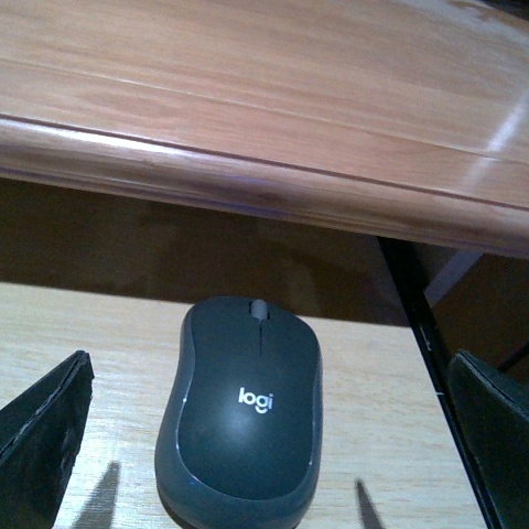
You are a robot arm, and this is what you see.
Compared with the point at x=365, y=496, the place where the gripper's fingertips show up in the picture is higher.
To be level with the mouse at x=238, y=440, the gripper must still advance 14 mm.
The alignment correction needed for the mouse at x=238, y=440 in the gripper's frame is 5 mm to the left and 43 mm down.
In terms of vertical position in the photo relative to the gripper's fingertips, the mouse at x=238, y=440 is further down.
